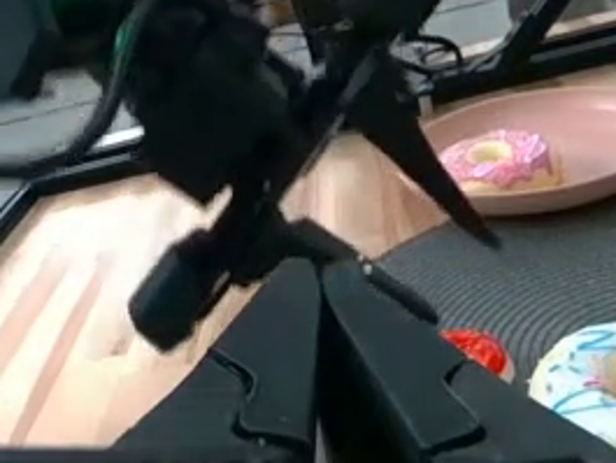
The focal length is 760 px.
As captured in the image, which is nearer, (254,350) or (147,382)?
(254,350)

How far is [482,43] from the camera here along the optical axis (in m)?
0.807

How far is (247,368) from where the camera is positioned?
71 mm

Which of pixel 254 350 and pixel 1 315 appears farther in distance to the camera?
pixel 1 315

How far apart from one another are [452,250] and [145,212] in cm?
31.9

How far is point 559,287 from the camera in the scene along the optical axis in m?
0.425

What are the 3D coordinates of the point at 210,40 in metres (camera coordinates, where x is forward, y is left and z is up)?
(0.241, 0.032, 0.062)

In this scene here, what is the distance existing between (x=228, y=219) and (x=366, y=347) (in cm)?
22.7

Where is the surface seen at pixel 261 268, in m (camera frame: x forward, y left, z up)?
(0.302, 0.019, -0.014)

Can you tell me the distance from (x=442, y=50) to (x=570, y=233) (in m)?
0.394

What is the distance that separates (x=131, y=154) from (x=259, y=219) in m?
0.555

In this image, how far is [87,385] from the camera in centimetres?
46.1

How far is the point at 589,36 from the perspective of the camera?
0.747 metres

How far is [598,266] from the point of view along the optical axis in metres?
0.432

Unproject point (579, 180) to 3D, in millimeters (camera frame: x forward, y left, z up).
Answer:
(503, -176, 34)

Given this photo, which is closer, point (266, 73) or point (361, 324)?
point (361, 324)

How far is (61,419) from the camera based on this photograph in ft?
1.427

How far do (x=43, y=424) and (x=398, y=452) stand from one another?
0.412 m

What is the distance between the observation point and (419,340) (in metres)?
0.079

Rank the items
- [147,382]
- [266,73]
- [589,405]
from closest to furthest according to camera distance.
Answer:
1. [266,73]
2. [589,405]
3. [147,382]

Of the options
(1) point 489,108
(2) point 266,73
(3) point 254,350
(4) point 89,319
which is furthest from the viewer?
(1) point 489,108

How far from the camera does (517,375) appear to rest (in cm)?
37.0

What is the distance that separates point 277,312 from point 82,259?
584 mm
